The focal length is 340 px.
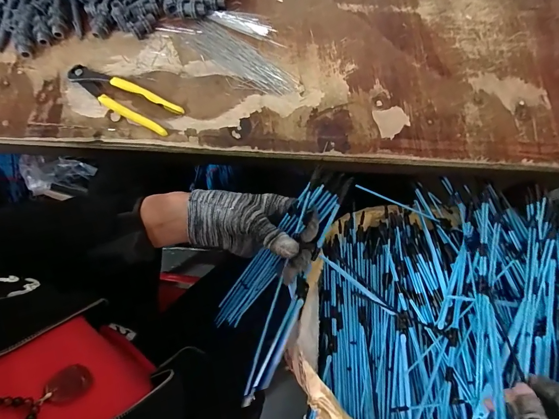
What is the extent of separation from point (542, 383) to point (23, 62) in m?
0.724

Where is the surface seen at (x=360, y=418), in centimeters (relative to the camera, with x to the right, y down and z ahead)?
(9.8, 25.3, 40.7)

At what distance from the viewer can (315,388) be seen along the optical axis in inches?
15.93

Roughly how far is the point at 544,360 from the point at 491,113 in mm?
301

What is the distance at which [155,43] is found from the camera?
0.484m

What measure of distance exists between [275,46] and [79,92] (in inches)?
11.02

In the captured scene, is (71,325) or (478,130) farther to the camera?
(478,130)

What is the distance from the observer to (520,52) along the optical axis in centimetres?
47.1

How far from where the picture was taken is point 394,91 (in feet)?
1.510

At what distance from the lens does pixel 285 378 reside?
1090 millimetres

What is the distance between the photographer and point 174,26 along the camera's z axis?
0.495 meters

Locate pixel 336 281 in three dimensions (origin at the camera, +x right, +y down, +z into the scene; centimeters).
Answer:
(7.7, 9.8, 45.4)

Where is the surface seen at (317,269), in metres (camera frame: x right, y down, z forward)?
(0.051, 0.080, 0.448)

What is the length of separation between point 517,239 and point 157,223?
1.454 feet

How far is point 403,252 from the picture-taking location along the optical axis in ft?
1.415

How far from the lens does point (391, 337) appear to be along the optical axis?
0.417m

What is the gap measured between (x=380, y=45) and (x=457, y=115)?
148mm

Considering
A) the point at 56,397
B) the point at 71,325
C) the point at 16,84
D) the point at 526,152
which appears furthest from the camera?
the point at 16,84

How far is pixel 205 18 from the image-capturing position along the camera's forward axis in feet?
1.635

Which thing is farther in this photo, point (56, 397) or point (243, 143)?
point (243, 143)

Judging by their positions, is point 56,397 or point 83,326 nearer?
point 56,397

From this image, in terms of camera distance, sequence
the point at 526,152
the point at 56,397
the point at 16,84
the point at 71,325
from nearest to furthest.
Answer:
the point at 56,397
the point at 71,325
the point at 526,152
the point at 16,84

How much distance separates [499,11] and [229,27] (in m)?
0.395
